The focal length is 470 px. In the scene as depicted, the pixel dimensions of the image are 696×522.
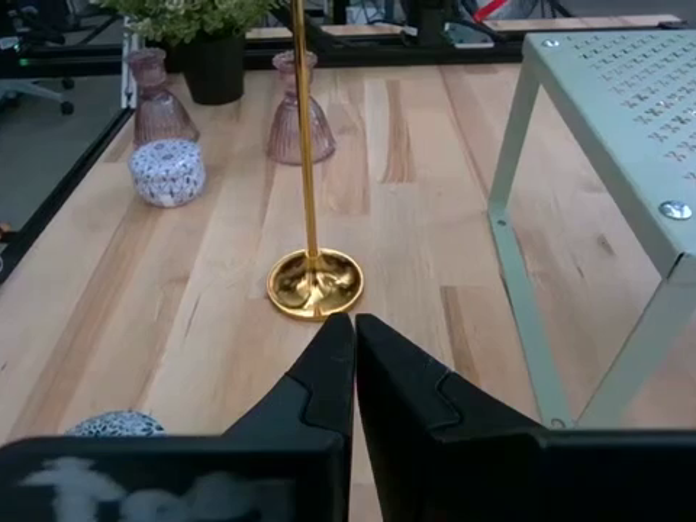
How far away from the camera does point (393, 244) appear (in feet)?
1.194

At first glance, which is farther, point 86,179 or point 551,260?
point 86,179

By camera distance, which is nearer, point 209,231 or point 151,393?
point 151,393

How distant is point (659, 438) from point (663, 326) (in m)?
0.156

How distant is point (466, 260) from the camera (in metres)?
0.349

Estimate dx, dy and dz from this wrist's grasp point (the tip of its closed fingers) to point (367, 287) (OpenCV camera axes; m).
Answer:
(0.010, 0.000, 0.220)

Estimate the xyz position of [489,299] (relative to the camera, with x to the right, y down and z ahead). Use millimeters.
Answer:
(93, 25, 321)

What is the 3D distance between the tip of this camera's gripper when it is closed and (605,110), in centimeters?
18.4

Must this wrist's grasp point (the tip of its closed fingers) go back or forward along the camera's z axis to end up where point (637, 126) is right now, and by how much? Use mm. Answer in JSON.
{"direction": "forward", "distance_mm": 102}

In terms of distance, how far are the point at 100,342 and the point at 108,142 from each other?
28.8 cm

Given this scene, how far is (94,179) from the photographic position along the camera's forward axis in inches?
17.29

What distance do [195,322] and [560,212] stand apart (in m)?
0.295

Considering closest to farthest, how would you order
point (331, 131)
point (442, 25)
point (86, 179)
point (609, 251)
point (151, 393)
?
1. point (151, 393)
2. point (609, 251)
3. point (86, 179)
4. point (331, 131)
5. point (442, 25)

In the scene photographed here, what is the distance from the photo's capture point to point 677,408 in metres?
0.262

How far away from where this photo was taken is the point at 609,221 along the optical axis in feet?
1.257

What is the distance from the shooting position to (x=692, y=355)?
287 millimetres

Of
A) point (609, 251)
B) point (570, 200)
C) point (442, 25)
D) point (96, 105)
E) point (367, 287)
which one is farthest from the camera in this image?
point (96, 105)

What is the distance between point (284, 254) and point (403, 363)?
0.930 feet

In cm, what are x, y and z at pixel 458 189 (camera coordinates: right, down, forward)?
(9.6, -6.2, 41.9)

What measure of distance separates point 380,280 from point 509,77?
397 mm

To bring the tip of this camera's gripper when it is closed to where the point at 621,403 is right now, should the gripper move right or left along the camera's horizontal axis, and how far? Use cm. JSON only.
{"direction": "right", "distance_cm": 10.5}

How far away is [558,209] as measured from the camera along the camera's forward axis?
0.395m

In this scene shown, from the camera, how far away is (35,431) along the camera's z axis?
9.74 inches

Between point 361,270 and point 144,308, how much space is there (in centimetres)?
15.3

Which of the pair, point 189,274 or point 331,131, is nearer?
point 189,274

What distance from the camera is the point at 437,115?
1.725ft

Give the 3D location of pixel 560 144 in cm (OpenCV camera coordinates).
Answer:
(20.6, -11.4, 47.4)
